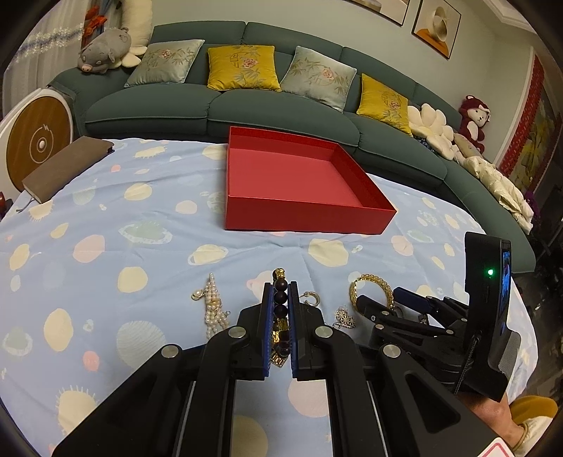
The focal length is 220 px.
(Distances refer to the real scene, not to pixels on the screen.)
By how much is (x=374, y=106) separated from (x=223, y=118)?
3.114 ft

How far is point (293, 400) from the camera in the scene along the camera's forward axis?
14.1 centimetres

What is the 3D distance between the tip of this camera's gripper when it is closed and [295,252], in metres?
0.128

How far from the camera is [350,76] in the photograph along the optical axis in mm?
1072

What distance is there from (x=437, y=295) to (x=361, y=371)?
29.9 cm

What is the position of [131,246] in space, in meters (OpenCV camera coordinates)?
(-0.169, 0.011, 0.201)

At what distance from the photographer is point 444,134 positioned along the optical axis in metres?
1.307

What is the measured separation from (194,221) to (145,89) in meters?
1.070

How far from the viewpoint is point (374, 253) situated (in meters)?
0.288

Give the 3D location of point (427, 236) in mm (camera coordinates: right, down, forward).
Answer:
(288, 0, 365)

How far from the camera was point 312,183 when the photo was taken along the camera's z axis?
0.382 metres

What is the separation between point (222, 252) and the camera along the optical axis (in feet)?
0.761

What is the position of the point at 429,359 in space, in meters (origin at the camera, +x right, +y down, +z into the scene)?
(0.093, 0.078, 0.098)

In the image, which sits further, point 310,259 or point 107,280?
point 310,259

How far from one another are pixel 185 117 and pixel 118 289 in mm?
851

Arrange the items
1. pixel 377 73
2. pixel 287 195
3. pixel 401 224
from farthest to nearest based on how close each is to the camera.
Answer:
pixel 377 73 → pixel 401 224 → pixel 287 195

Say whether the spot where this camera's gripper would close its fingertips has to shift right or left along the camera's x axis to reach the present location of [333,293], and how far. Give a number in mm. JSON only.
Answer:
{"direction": "right", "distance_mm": 55}

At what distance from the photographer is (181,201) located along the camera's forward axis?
0.895 ft

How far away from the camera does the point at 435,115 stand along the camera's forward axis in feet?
4.015

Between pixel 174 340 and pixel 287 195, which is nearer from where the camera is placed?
pixel 174 340

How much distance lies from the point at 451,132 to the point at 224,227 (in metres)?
2.096

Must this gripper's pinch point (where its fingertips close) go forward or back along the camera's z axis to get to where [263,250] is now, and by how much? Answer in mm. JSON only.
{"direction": "forward", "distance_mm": 116}

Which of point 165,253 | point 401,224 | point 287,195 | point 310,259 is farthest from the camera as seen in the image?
point 401,224

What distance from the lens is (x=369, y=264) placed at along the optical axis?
10.67 inches

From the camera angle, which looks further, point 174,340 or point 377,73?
point 377,73

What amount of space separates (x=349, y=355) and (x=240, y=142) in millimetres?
424

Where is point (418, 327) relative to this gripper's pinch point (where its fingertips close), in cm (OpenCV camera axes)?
(10.7, 3.7, 0.6)
